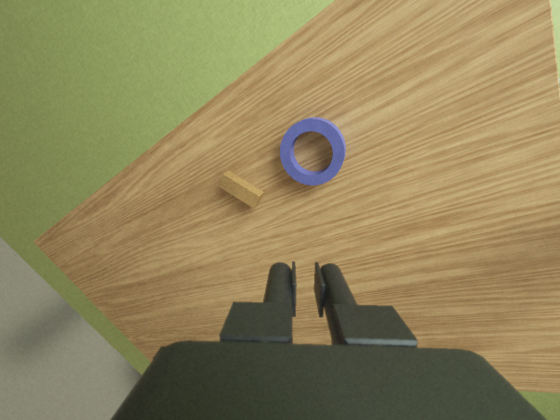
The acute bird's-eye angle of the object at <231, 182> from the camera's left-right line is 26 degrees.
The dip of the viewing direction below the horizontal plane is 57 degrees.
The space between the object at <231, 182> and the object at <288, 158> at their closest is 8.2 cm.
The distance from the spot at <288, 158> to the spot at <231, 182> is 14.0 cm.
